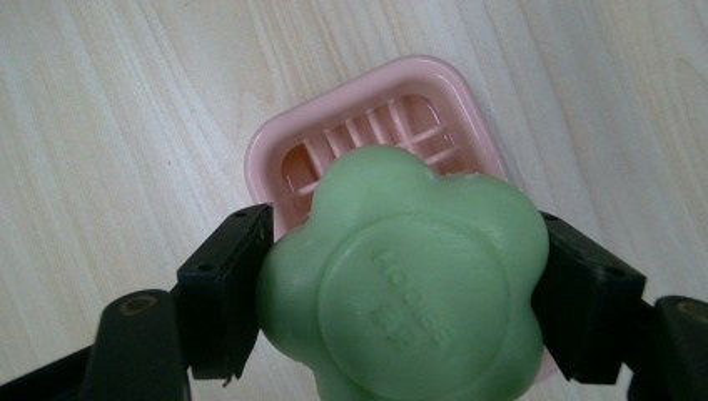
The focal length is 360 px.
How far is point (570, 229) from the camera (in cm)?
8.1
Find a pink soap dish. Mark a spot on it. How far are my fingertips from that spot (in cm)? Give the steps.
Where the fingertips would meet: at (382, 221), depth ≈ 11.2 cm
Pink soap dish: at (374, 126), depth ≈ 14.7 cm
Ahead = object depth - fingertip depth = 14.7 - 11.2 = 3.5 cm
Right of the fingertips ≈ 0.0 cm
Down from the fingertips ≈ -3.6 cm
Straight-line distance = √(ahead² + right² + down²) = √(3.5² + 0.0² + (-3.6)²) = 5.0 cm
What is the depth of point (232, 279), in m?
0.07
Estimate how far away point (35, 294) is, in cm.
17.2
